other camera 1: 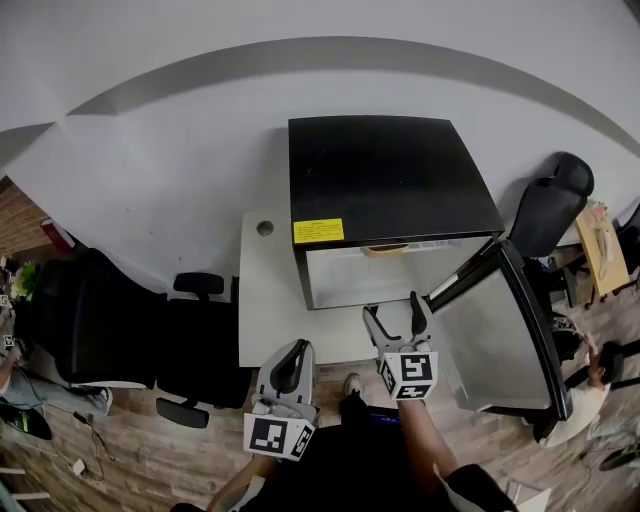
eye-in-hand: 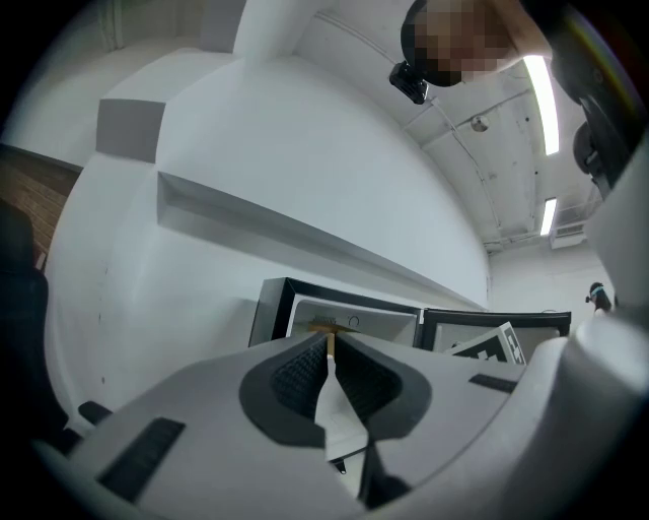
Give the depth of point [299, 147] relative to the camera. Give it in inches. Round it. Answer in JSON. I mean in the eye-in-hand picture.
{"result_in": 24}
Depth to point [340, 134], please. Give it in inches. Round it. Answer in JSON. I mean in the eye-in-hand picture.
{"result_in": 29}
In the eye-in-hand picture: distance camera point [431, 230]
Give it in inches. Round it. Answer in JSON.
{"result_in": 43}
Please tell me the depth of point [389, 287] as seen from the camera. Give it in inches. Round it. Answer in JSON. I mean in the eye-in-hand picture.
{"result_in": 38}
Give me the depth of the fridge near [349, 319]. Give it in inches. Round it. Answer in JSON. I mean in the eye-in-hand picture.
{"result_in": 21}
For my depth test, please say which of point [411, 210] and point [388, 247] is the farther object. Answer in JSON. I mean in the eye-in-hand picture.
{"result": "point [411, 210]"}
